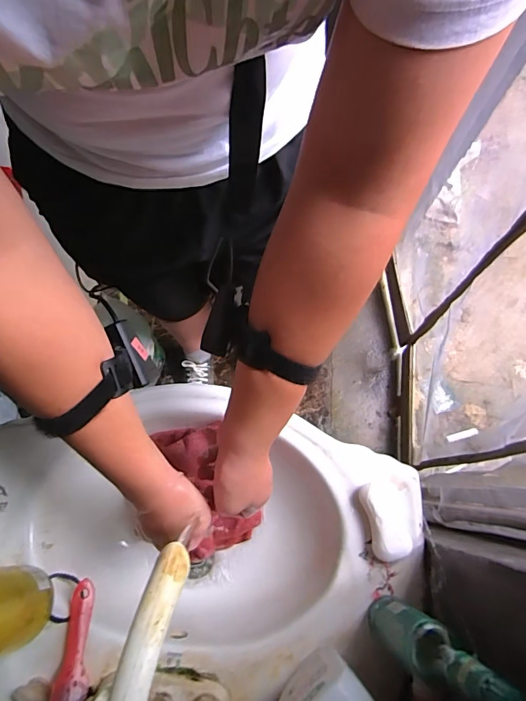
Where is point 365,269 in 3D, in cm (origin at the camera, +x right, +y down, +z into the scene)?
(7.6, -6.0, 30.0)

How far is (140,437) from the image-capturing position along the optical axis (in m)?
0.38

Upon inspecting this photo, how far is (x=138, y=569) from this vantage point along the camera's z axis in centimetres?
57.8

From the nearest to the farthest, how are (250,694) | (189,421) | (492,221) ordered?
(250,694), (189,421), (492,221)

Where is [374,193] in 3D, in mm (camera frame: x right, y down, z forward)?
(73, -104, 267)

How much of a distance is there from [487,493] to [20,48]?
0.74 metres

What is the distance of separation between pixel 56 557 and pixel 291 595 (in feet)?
1.00

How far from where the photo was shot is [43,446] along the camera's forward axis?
53.0 centimetres

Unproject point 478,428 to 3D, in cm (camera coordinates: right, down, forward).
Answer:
(68.6, 24.8, 129.1)

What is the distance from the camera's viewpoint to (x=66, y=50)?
0.658 ft

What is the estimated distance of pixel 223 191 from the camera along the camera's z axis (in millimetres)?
492

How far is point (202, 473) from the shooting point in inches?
18.90

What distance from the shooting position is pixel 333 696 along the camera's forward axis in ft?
1.18

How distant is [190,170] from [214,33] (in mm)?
233

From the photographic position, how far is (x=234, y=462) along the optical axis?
1.307ft

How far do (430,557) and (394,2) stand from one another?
21.02 inches

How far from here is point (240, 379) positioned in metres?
0.39

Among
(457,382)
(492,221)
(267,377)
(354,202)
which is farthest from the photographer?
(492,221)

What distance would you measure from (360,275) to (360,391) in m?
1.04

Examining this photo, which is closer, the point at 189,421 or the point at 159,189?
the point at 159,189

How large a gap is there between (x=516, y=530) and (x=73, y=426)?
516 mm

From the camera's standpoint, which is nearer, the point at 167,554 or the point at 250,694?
the point at 167,554

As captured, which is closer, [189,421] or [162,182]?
[162,182]
